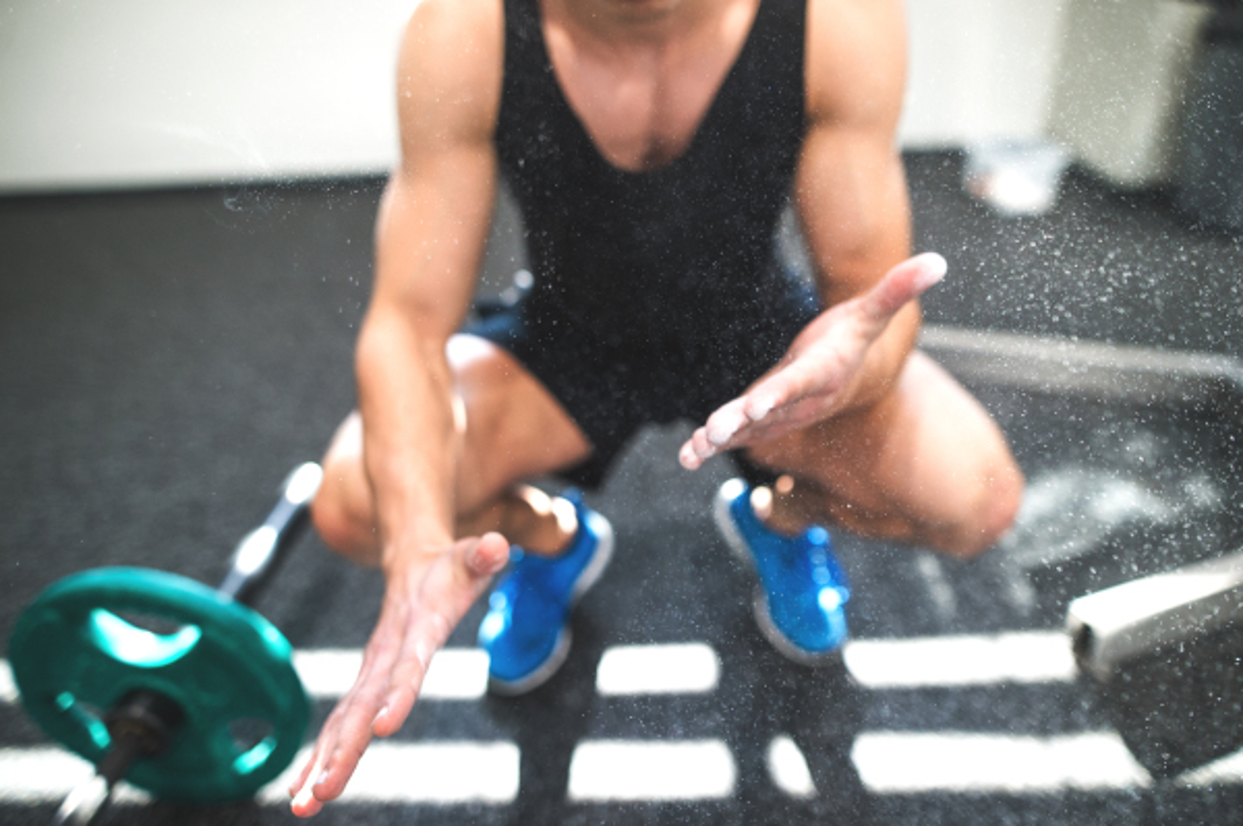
Where along the depth axis is the blue sneaker @ (541, 605), counting from the camera?
A) 142 centimeters
B) 39 centimeters
C) 60 centimeters
D) 93 centimeters
-> D
Please tell me how long the teal weight plate @ (170, 663) is.
A) 54 centimeters
B) 25 centimeters
-> B
